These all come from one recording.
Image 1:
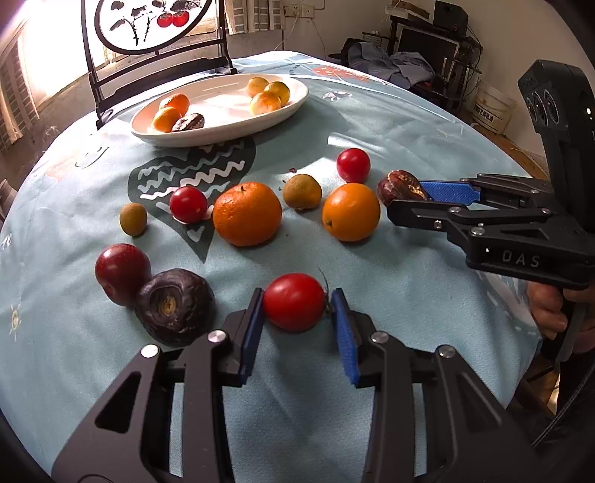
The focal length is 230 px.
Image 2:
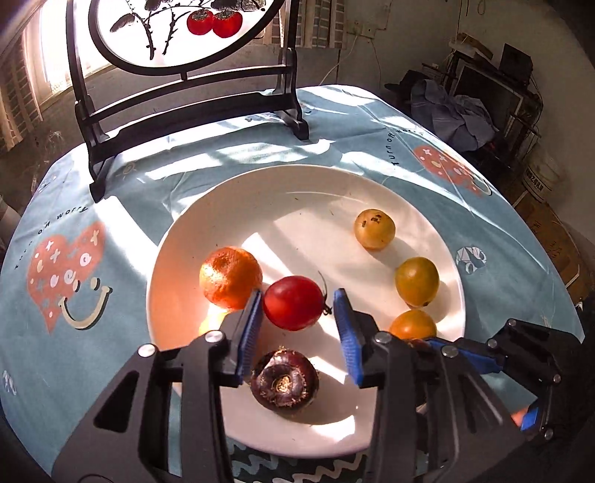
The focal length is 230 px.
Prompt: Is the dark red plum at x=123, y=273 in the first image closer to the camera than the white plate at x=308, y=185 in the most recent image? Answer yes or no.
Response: yes

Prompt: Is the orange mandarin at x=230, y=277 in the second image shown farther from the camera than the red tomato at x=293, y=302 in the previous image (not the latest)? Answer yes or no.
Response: yes

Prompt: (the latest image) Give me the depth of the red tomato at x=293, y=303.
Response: 113 millimetres

